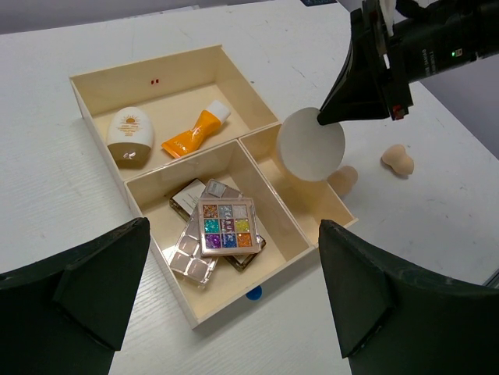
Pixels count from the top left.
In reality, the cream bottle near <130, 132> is 0.059 m wide.
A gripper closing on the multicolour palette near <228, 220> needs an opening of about 0.070 m.
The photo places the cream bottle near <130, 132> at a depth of 0.411 m.
